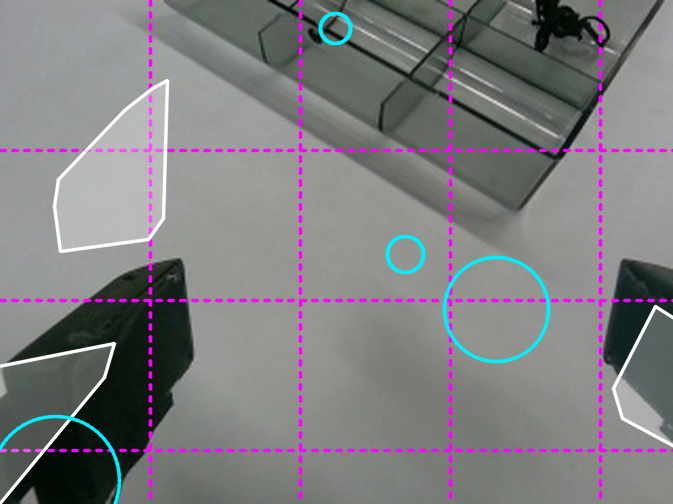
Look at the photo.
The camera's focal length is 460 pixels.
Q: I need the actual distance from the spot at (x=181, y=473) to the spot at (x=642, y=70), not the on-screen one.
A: The distance is about 250 millimeters.
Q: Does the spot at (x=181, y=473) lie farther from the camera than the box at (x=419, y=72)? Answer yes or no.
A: no
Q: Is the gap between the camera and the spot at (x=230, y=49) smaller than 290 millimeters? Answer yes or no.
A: yes
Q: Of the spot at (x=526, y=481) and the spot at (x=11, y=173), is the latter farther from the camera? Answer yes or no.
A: yes
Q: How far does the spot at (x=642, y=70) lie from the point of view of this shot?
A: Depth: 203 millimeters.
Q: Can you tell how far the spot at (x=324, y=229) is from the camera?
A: Around 172 millimeters.
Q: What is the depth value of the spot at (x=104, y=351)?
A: Close to 65 millimeters.
